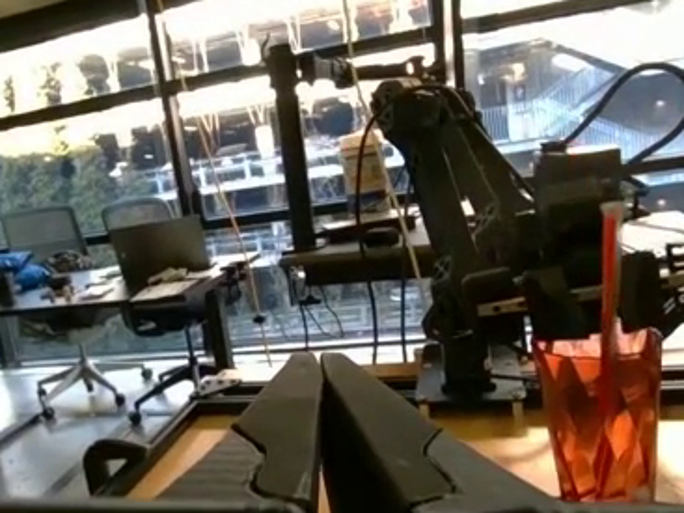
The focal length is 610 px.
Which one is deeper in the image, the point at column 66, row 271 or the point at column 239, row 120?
the point at column 239, row 120
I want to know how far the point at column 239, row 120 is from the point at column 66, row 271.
1.3 meters
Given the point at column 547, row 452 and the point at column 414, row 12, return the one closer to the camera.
the point at column 547, row 452
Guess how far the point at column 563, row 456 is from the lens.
0.5 meters
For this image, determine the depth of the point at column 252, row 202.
3.5 meters
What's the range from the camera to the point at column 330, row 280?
1.2 meters
